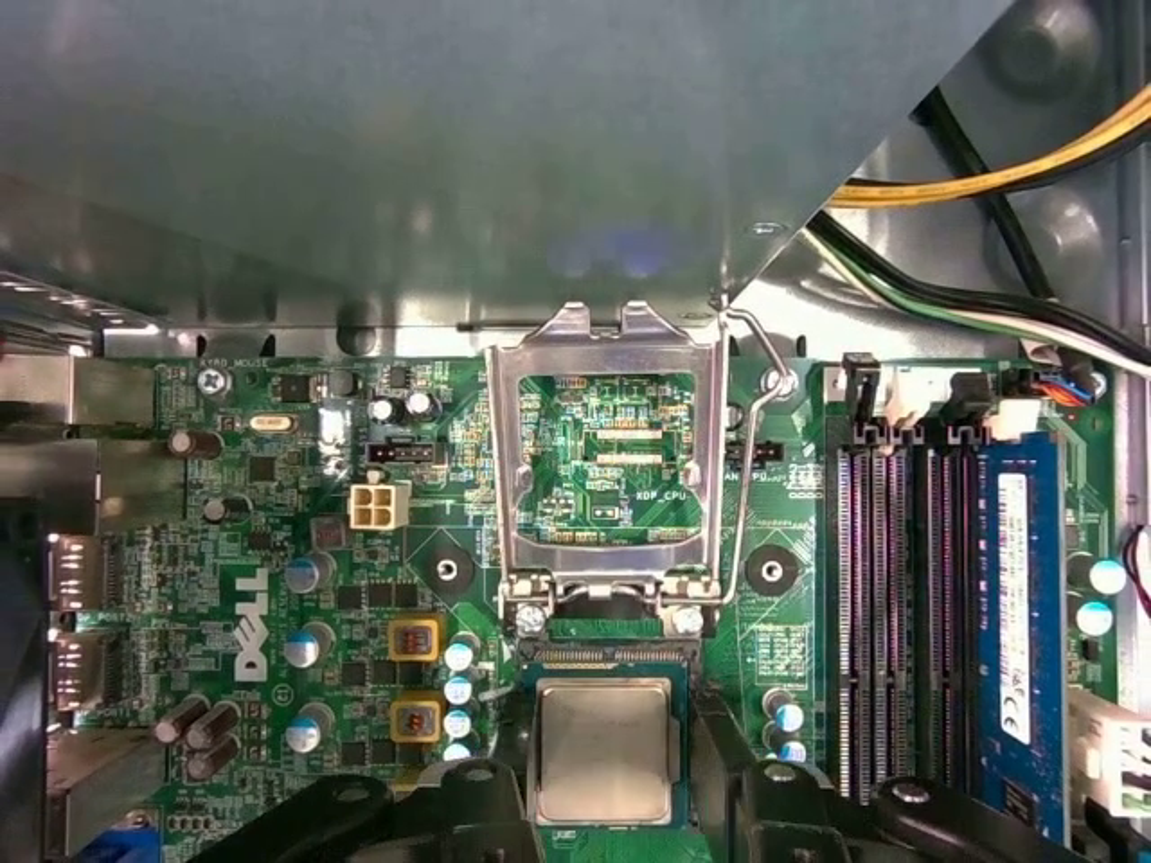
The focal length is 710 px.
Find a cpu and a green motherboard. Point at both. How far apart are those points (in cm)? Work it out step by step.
Cpu: pixel (603, 748), depth ≈ 15.6 cm
Green motherboard: pixel (234, 540), depth ≈ 16.8 cm
Difference in the image plane ≈ 9.8 cm
Depth difference = 16.8 - 15.6 = 1.2 cm
Straight-line distance = sqrt(difference in the image plane^2 + depth difference^2) = sqrt(9.8^2 + 1.2^2) = 9.9 cm
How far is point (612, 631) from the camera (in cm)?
15.9
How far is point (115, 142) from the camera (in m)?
0.07
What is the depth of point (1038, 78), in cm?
17.9
